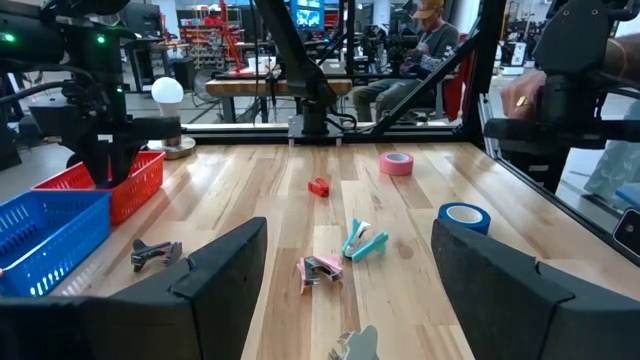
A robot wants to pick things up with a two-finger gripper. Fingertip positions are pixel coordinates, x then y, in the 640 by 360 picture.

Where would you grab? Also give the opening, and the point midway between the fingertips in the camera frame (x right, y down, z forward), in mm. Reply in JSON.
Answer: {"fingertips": [[336, 242], [395, 246]], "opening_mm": 70, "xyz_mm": [52, 73, 391]}

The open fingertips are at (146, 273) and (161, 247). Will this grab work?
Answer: Yes

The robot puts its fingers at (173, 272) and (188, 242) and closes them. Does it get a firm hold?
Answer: No

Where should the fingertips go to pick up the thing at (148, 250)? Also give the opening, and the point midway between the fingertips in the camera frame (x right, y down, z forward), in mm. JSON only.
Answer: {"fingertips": [[123, 256], [188, 253]], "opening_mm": 75, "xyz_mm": [-194, 84, 378]}

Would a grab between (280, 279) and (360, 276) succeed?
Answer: Yes

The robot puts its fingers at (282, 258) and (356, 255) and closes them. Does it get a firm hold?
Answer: No

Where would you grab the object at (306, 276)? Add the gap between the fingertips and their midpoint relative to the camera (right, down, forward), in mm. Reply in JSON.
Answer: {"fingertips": [[290, 274], [350, 273]], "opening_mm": 64, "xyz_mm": [-2, 96, 346]}

